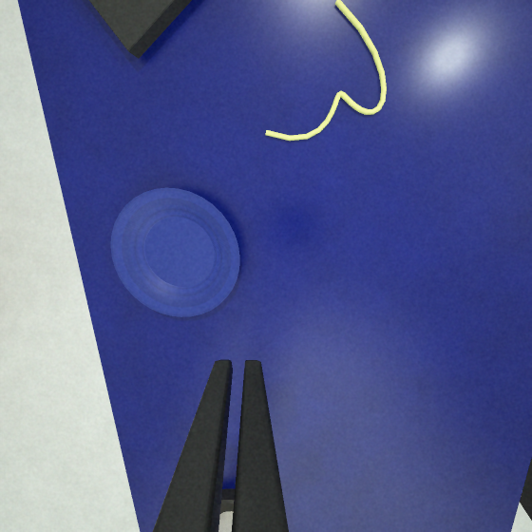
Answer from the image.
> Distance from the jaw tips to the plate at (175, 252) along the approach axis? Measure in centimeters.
22.1 cm
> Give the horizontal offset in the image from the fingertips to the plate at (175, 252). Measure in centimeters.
left by 10.1 cm
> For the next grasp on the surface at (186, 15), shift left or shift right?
left
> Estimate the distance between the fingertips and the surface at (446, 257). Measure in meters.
0.306 m
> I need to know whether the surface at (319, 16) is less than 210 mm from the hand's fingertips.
nope
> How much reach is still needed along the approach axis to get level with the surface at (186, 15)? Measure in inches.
12.5 in
